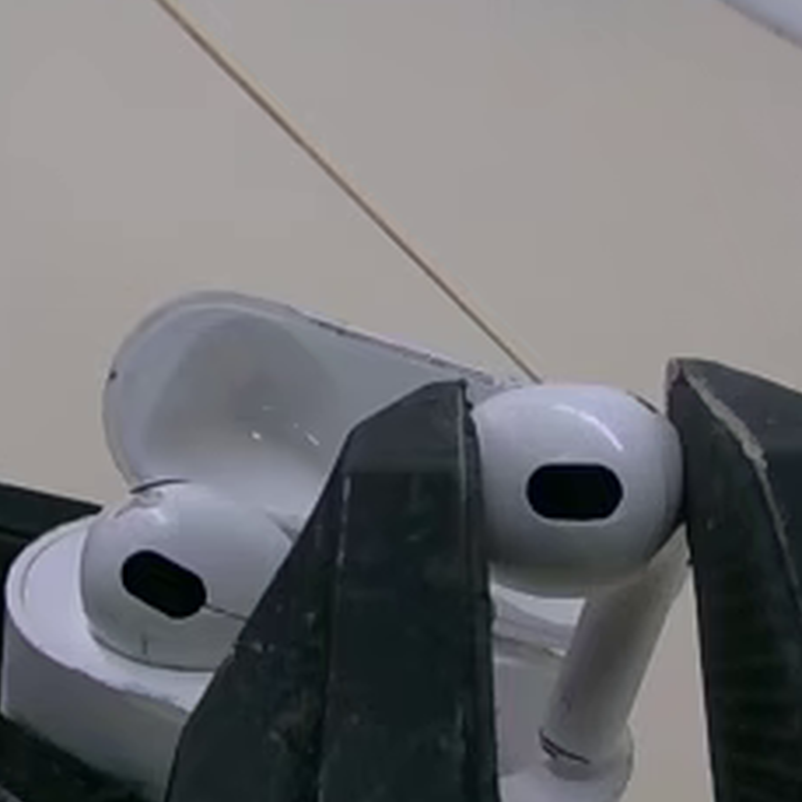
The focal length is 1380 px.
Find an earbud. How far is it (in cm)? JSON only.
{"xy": [183, 558], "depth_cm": 10.6}
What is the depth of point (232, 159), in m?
0.547
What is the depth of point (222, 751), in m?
0.064
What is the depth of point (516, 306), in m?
0.486
